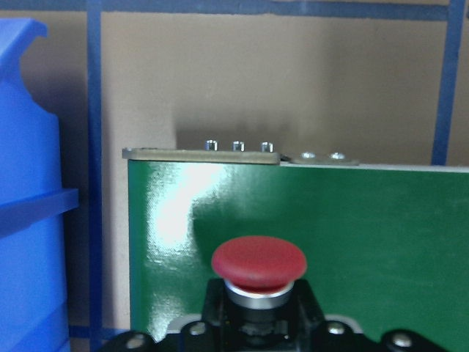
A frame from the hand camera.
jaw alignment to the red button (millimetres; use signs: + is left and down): 2, -23
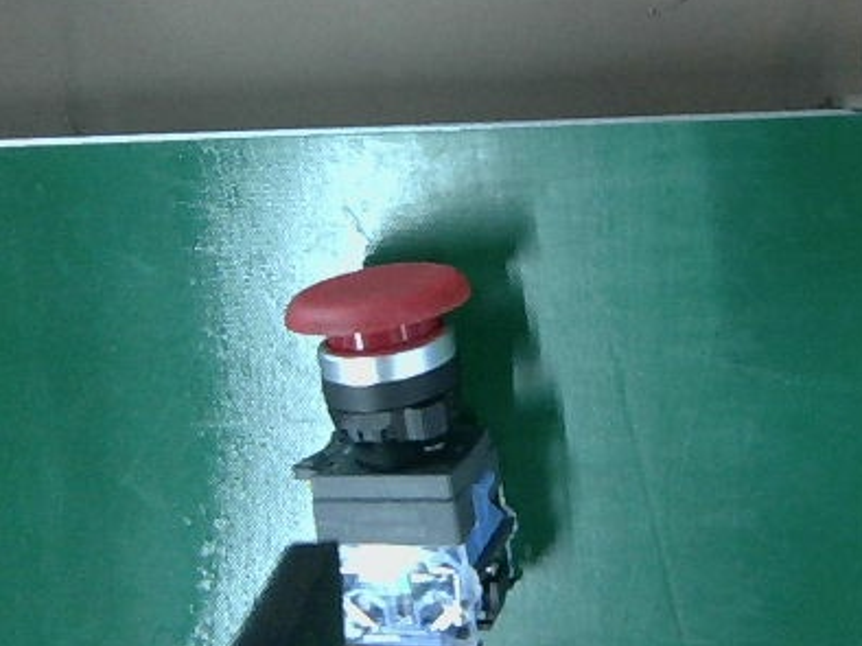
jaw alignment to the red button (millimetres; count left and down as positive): 51, -29
